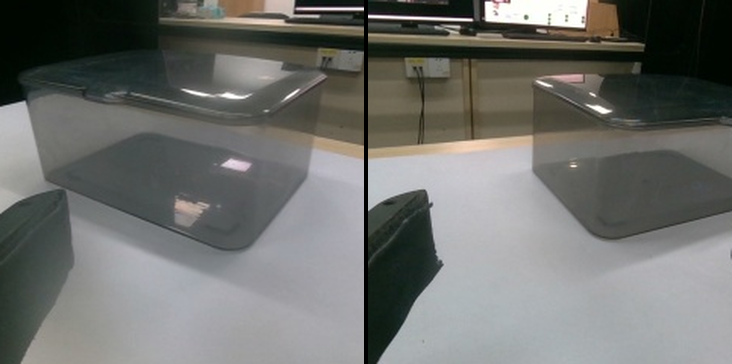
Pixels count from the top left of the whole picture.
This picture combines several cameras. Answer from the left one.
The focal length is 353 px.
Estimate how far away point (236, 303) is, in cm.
20.8
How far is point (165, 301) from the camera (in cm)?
20.9
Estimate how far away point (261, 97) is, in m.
0.228
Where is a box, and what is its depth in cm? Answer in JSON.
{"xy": [177, 146], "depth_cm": 23.4}
